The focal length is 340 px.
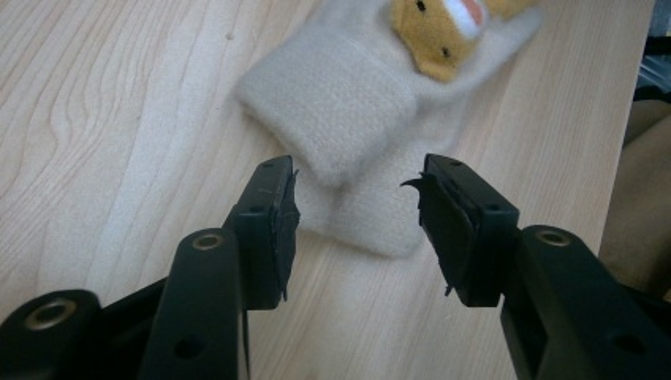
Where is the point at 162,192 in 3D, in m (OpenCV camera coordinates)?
(-0.081, 0.001, 0.160)

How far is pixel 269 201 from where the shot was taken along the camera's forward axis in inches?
3.27

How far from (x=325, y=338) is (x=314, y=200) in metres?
0.065

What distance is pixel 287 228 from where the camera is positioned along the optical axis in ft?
0.296

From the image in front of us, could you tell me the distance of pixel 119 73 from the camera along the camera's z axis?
16.8 centimetres

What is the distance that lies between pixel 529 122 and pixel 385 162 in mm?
102

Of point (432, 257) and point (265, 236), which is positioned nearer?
point (265, 236)

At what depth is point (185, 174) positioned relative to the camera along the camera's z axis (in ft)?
0.536

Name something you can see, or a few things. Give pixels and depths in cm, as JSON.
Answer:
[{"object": "cuff", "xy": [348, 103], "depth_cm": 15.5}]

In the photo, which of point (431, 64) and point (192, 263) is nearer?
point (192, 263)

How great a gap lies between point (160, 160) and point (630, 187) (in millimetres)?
275

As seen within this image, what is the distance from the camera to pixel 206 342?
0.050 metres

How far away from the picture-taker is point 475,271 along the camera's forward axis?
0.264ft

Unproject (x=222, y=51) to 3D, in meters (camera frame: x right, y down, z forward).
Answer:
(-0.059, -0.072, 0.179)

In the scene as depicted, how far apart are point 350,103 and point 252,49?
0.221 ft

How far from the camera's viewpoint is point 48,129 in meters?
0.158

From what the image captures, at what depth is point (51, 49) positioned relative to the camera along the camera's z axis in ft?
0.541

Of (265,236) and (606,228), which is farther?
(606,228)
